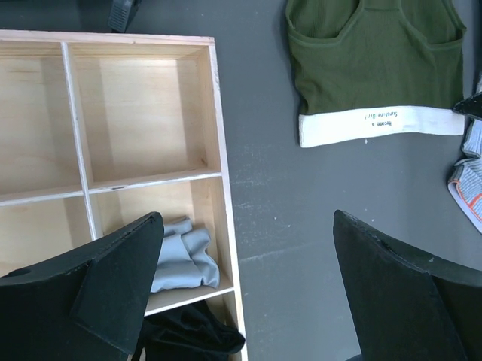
- the black garment at pixel (186, 332) L/R: Left.
- gap fingertips the grey cloth at pixel (184, 265): 14 cm.
